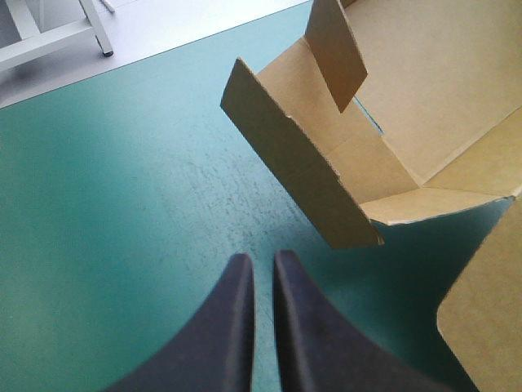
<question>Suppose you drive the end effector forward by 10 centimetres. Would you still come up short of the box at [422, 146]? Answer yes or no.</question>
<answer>yes</answer>
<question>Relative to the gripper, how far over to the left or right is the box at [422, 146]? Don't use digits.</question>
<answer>right: sixteen centimetres</answer>
